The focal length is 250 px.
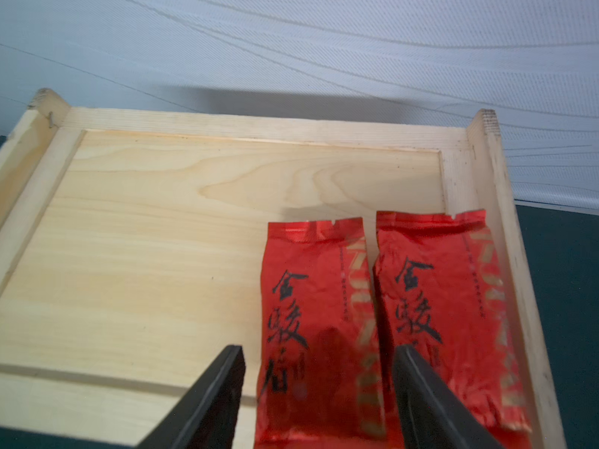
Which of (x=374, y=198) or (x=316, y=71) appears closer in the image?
(x=374, y=198)

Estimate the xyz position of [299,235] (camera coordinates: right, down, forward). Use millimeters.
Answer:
(1, 5, 129)

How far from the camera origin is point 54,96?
7.31 inches

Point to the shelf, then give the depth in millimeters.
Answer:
[256,124], 186 millimeters

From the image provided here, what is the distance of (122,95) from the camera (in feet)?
1.116

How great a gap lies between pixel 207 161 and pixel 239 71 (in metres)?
0.157

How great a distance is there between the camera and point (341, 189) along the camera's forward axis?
161 millimetres

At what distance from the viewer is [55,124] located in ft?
0.613

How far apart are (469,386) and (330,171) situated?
0.124 metres

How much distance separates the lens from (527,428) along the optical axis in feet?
0.289

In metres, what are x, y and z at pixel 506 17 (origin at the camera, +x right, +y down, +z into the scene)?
(0.172, -0.160, 0.196)

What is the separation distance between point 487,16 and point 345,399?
28.3 cm

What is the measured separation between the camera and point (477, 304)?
10.4 cm

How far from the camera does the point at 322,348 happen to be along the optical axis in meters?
0.104

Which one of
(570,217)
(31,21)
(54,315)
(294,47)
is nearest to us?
(54,315)

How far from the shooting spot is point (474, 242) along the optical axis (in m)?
0.116

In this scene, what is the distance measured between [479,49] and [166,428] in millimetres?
322

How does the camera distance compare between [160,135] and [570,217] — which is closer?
[160,135]
